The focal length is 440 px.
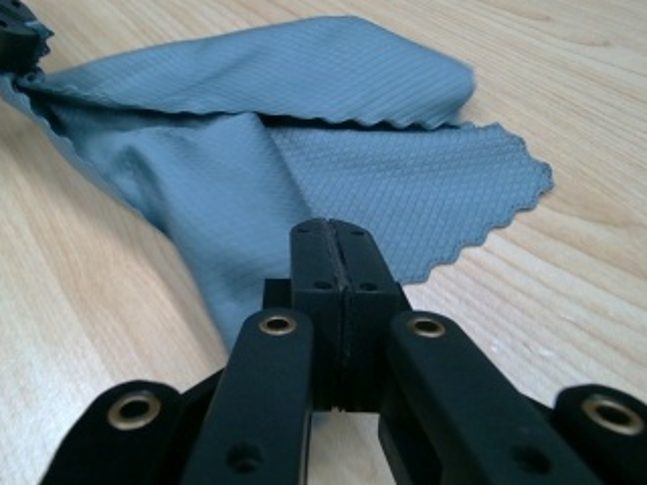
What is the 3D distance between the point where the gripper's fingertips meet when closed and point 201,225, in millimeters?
41

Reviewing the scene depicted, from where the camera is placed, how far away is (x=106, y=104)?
18.3cm

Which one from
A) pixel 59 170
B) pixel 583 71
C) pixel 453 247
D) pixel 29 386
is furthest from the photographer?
pixel 583 71

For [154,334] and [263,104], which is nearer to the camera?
[154,334]

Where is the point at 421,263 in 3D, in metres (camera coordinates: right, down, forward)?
(0.033, 0.007, 0.153)

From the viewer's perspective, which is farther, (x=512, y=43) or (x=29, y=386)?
(x=512, y=43)

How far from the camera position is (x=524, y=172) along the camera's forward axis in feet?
0.58

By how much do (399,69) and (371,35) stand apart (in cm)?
2.3

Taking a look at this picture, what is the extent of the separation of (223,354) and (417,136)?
11.7cm

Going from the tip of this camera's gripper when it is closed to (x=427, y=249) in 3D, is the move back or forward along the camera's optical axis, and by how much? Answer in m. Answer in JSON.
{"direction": "forward", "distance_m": 0.044}

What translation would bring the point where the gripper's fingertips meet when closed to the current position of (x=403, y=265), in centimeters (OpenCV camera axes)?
(2.7, 0.1, 3.9)

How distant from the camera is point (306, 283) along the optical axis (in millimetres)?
82

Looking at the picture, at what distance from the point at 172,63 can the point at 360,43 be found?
0.09 metres

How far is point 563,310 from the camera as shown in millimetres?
145

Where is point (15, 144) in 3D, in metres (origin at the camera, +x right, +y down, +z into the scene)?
(-0.139, -0.044, 0.187)

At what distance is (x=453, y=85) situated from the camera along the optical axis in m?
0.19

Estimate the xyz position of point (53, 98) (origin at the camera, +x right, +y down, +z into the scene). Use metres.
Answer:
(-0.117, -0.063, 0.181)

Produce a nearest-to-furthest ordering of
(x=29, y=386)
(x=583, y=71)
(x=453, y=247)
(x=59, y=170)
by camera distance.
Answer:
(x=29, y=386), (x=453, y=247), (x=59, y=170), (x=583, y=71)

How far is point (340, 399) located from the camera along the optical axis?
0.268 feet

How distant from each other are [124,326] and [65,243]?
4.5cm

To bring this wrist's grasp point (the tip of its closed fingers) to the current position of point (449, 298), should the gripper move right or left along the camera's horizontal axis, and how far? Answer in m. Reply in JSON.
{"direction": "right", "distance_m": 0.041}

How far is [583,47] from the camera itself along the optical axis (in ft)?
0.75

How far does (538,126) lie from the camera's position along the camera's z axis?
7.67 inches

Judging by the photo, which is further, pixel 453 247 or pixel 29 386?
pixel 453 247

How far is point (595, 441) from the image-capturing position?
0.180 ft

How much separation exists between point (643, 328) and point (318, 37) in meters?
0.17

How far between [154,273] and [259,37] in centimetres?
12.2
